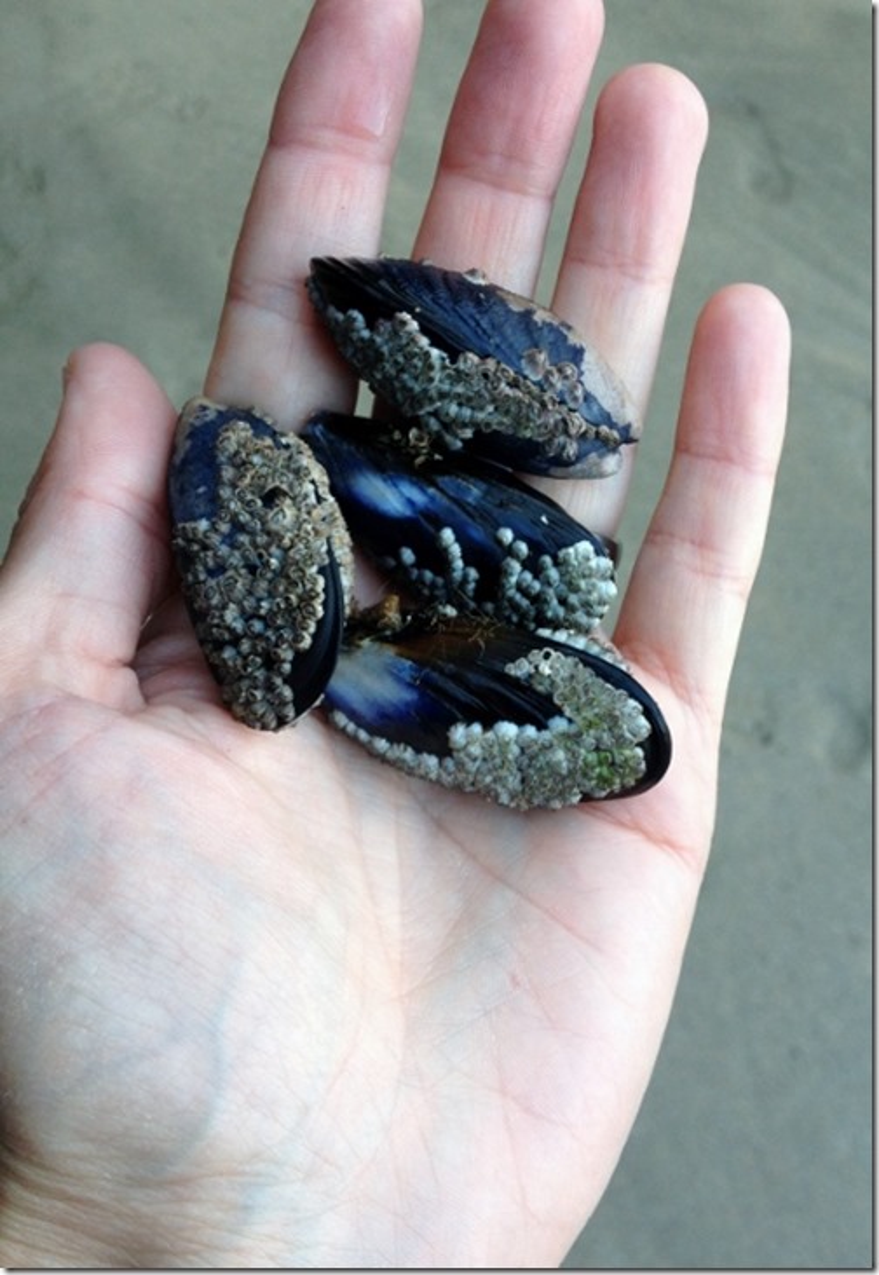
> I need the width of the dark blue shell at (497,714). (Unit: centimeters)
About 2.3 centimeters
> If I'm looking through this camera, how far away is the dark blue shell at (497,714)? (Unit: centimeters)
About 27.0 centimeters
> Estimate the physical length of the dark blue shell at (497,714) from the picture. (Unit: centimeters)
About 4.7 centimeters
